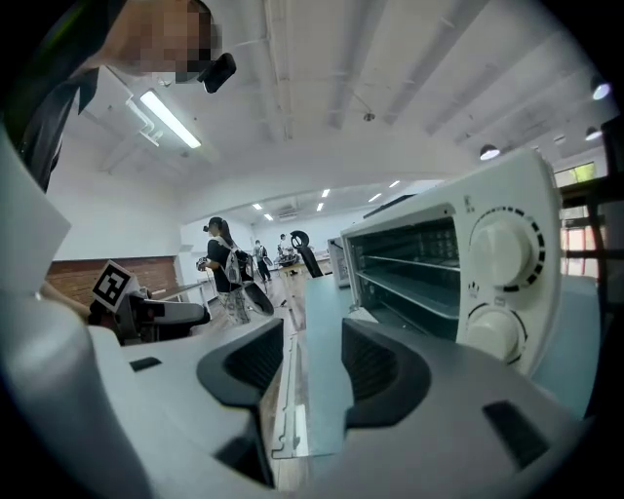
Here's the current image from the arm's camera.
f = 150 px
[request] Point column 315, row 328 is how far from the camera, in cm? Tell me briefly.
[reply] The depth of point column 315, row 328 is 40 centimeters.
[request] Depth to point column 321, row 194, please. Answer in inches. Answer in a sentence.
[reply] The distance from the camera to point column 321, row 194 is 188 inches.
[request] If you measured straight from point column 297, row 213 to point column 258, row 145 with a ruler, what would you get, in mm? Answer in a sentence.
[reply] The vector from point column 297, row 213 to point column 258, row 145 has a length of 2688 millimeters.
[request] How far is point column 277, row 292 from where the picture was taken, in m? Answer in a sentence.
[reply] The camera is separated from point column 277, row 292 by 3.53 meters.
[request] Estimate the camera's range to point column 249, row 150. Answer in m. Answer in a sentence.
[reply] The distance between the lens and point column 249, row 150 is 2.72 meters.
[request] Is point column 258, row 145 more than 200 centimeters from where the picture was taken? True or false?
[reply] True.
